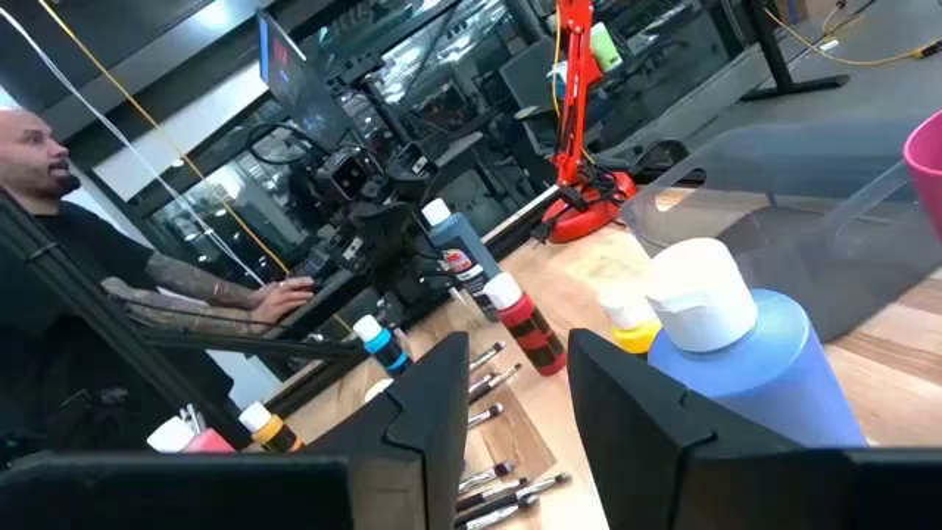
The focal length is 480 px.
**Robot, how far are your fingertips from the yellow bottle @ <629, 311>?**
18.8 cm

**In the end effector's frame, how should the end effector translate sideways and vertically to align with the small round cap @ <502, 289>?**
right by 0.7 cm and down by 10.6 cm

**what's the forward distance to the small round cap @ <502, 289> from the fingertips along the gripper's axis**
27.8 cm

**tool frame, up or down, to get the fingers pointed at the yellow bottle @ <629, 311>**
down

